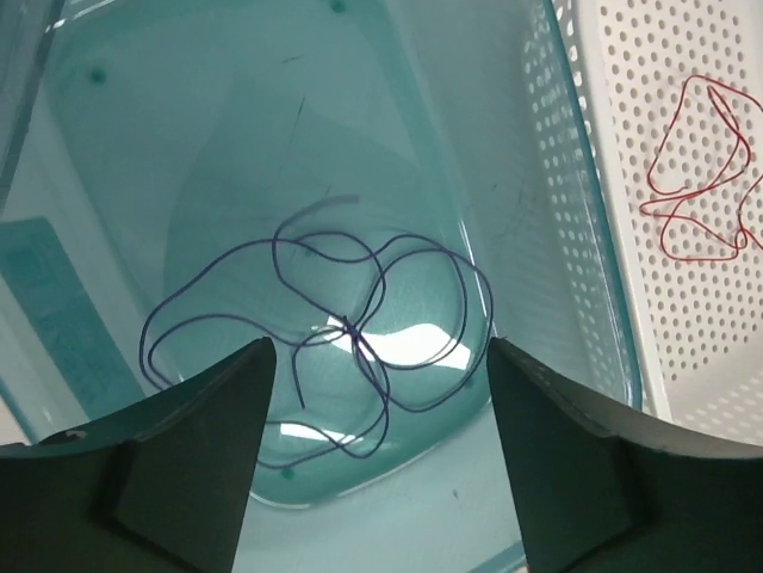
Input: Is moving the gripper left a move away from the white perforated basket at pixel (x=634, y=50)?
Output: Yes.
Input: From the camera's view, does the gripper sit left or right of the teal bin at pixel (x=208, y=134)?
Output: Right.
